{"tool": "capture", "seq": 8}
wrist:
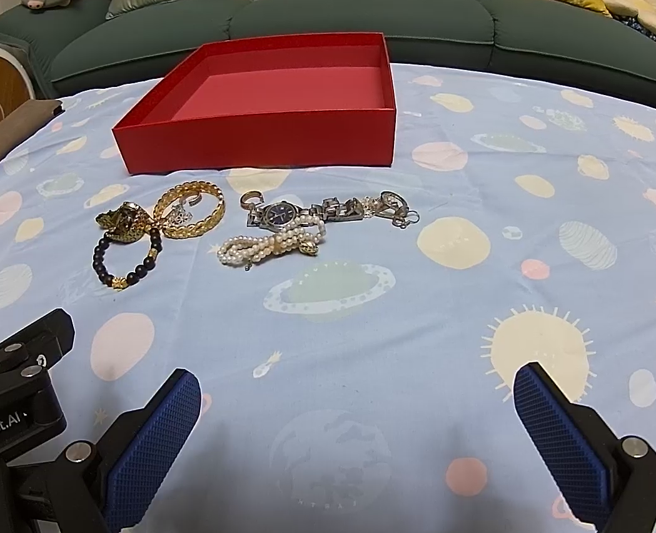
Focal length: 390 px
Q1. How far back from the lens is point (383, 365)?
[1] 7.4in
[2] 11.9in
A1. [1] 7.4in

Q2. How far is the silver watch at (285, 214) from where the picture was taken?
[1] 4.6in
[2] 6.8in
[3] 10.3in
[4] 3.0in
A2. [3] 10.3in

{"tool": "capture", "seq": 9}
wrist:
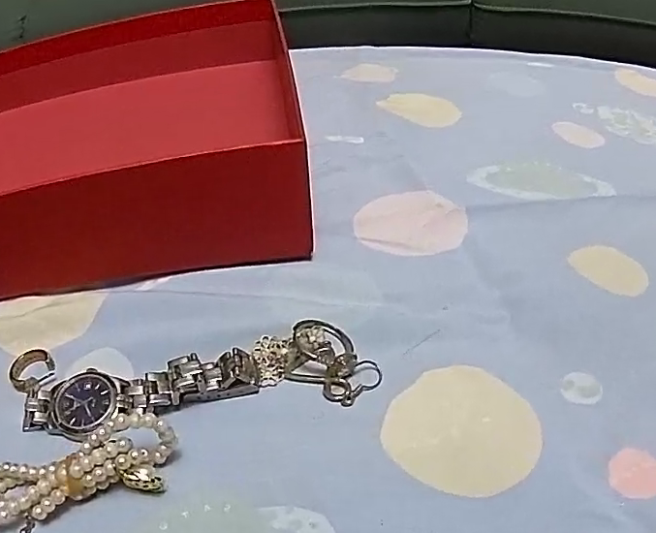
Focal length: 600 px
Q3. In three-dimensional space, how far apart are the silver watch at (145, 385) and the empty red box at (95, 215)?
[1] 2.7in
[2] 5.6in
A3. [1] 2.7in

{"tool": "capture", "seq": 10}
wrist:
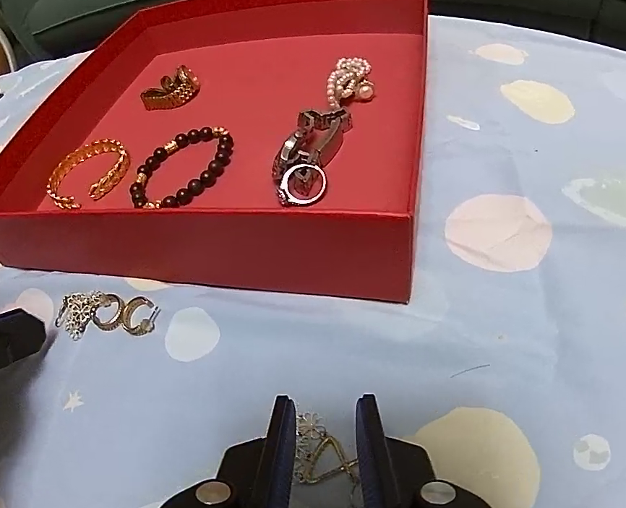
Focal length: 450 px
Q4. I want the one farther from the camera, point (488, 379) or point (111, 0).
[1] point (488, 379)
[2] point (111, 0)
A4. [2] point (111, 0)

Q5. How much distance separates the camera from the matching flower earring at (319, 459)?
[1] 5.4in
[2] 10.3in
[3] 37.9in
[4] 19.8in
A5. [1] 5.4in

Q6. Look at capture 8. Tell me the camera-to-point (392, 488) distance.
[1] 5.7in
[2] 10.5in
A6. [1] 5.7in

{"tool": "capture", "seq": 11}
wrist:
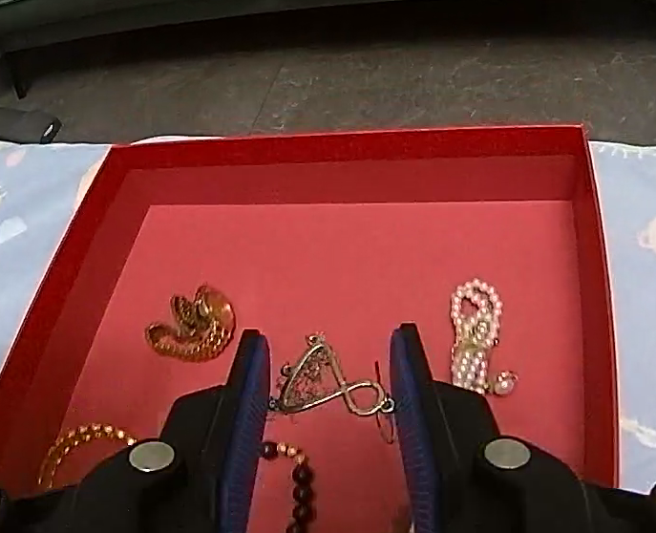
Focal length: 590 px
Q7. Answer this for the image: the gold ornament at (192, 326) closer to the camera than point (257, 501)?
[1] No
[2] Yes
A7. [1] No

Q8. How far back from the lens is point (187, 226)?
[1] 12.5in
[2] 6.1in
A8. [1] 12.5in

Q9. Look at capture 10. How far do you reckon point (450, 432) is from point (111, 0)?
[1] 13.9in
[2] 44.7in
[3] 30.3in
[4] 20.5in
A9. [2] 44.7in

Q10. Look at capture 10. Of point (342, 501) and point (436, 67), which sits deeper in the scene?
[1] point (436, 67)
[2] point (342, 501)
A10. [1] point (436, 67)

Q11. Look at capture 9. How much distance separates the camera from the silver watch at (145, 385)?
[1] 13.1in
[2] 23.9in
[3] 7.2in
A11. [3] 7.2in

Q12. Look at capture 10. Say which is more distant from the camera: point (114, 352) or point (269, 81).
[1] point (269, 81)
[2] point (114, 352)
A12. [1] point (269, 81)

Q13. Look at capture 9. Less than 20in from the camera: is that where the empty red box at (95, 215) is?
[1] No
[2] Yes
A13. [2] Yes

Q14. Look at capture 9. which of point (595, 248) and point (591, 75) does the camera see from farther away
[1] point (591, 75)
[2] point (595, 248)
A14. [1] point (591, 75)

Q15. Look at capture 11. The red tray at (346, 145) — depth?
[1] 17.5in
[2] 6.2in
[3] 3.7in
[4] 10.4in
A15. [4] 10.4in

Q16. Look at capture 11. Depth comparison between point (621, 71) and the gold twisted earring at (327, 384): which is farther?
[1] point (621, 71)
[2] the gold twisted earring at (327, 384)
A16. [1] point (621, 71)

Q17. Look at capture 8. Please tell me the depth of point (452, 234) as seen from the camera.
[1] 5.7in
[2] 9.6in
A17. [2] 9.6in

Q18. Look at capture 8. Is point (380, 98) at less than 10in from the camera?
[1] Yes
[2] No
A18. [2] No

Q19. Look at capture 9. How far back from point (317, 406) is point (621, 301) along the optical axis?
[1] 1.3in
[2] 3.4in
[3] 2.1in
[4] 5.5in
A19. [1] 1.3in

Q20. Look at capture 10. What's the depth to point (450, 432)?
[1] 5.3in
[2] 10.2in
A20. [1] 5.3in

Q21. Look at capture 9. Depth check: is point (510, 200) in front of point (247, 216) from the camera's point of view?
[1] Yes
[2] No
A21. [2] No

